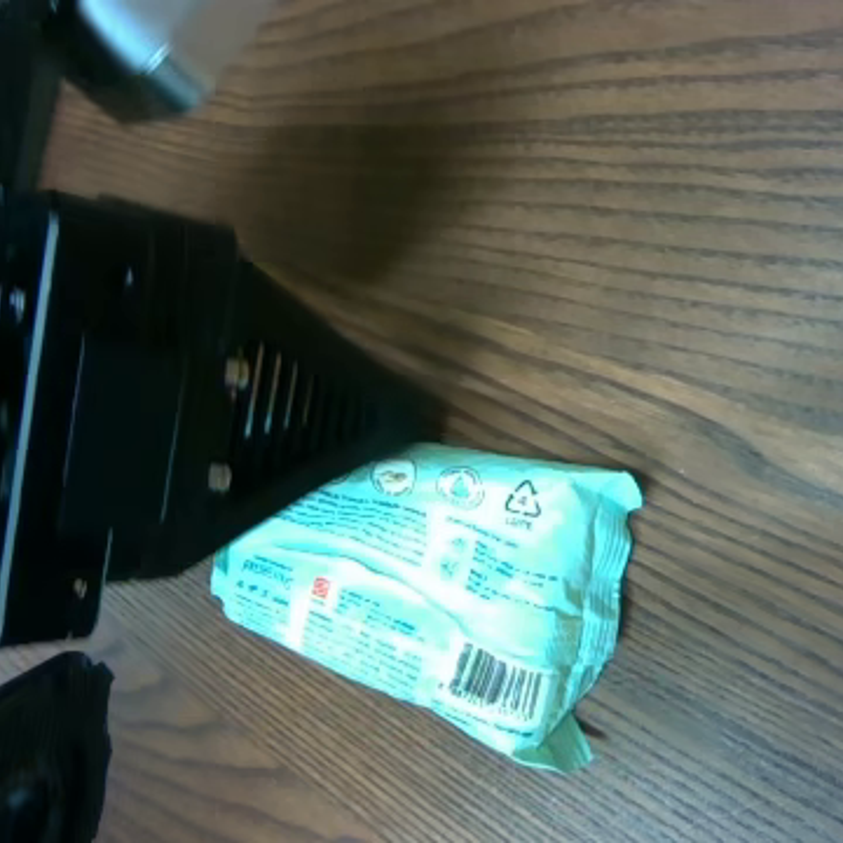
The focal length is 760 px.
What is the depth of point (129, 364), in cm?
11.1
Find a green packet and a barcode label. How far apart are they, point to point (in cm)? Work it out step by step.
Green packet: pixel (434, 574), depth ~ 19.1 cm
Barcode label: pixel (497, 687), depth ~ 18.5 cm
Gap in the image plane ~ 3.1 cm
Depth gap = 19.1 - 18.5 = 0.6 cm
Straight-line distance = sqrt(gap in the image plane**2 + depth gap**2) = sqrt(3.1**2 + 0.6**2) = 3.2 cm
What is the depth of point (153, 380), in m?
0.115
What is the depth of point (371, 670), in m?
0.201
